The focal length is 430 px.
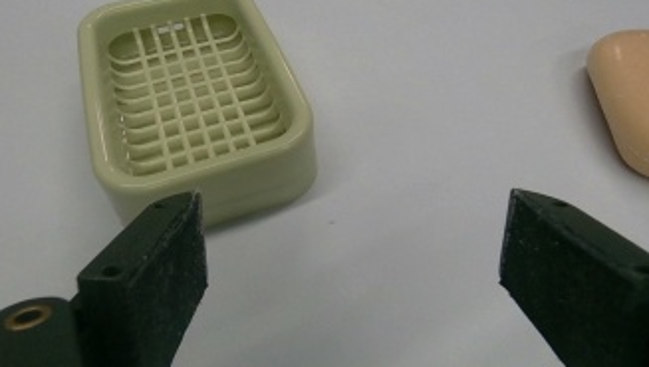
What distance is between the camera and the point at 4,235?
0.169 metres

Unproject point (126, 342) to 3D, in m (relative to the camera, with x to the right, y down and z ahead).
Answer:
(-0.031, 0.025, 0.065)

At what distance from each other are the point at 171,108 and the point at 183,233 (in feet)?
0.397

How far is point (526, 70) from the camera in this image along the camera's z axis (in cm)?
23.6

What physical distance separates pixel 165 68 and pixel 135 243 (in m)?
0.153

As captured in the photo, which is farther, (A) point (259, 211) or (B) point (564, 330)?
(A) point (259, 211)

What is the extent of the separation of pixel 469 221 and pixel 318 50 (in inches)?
4.97

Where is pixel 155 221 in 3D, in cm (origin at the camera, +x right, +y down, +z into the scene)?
(-3.3, 0.7, 8.3)

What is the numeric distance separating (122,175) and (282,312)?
0.247 ft

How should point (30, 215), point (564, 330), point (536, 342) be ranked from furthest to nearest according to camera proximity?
point (30, 215)
point (536, 342)
point (564, 330)

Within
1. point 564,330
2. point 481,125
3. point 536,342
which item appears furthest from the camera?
point 481,125

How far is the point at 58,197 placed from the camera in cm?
18.1

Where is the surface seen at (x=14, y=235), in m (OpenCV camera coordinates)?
(-0.126, 0.021, 0.170)

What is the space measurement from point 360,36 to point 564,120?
11.6 centimetres

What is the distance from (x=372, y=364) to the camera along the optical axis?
0.145 meters

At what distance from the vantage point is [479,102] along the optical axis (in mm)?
221

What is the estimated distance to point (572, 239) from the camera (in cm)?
7.8

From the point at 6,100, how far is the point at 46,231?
0.294 feet

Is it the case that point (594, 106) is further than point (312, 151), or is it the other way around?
point (594, 106)

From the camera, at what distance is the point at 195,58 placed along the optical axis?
21.1cm

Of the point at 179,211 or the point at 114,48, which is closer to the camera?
the point at 179,211

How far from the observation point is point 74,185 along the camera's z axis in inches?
7.26

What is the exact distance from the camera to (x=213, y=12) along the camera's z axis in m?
0.224
